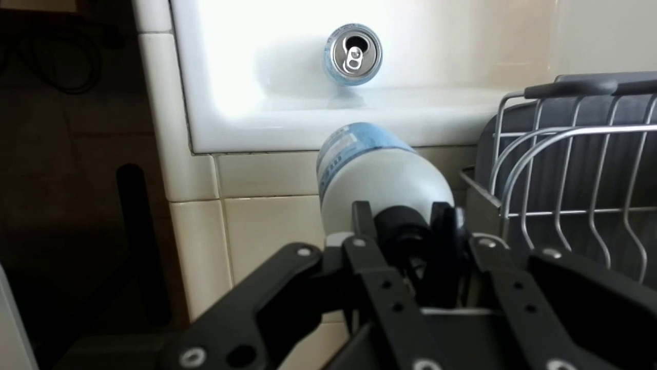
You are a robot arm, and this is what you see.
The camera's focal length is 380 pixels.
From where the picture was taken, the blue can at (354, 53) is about forty centimetres away.
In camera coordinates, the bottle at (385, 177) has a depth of eighteen centimetres.
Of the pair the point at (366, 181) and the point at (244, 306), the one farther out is the point at (366, 181).
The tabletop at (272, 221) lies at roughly thirty-eight centimetres from the camera.
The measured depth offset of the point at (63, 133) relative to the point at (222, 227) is eighty-six centimetres.
